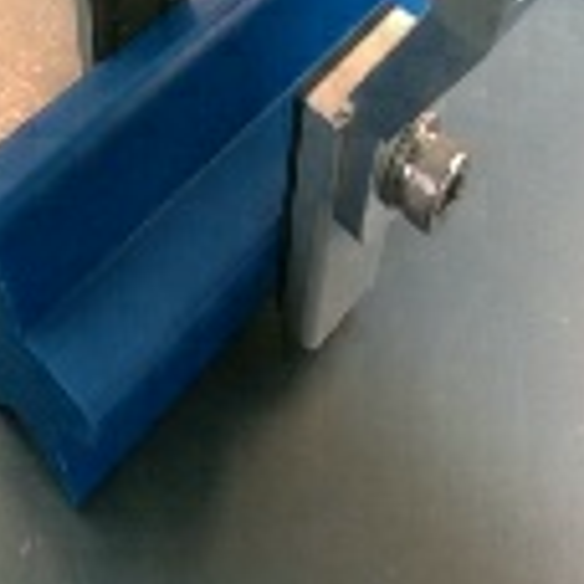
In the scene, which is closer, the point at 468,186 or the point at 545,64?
the point at 468,186

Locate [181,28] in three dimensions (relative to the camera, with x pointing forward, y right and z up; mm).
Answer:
(148, -20, 36)

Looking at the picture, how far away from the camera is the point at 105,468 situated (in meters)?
0.126

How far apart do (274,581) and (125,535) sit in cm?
2.4

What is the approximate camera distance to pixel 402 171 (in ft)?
0.407

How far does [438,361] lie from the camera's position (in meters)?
0.150

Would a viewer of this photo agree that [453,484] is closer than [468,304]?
Yes

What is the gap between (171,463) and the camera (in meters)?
0.133

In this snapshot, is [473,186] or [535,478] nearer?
[535,478]

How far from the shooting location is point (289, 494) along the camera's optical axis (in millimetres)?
133

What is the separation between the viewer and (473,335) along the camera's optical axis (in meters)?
0.154

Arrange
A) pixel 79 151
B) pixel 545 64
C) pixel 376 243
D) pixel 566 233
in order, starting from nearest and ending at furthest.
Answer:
1. pixel 79 151
2. pixel 376 243
3. pixel 566 233
4. pixel 545 64

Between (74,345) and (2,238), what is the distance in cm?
1.7

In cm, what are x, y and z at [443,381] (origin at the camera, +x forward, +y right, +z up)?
(14.8, 2.7, -1.2)

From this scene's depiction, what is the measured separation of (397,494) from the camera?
5.33 inches

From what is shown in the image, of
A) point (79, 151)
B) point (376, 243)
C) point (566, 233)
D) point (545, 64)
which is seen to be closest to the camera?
point (79, 151)

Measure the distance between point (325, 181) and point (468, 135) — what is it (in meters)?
0.069

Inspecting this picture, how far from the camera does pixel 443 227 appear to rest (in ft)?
0.549

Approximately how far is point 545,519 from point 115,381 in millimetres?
73

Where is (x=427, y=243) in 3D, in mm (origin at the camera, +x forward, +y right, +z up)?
(165, 27, 7)

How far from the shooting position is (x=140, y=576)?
122 millimetres

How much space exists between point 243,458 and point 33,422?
1.40 inches
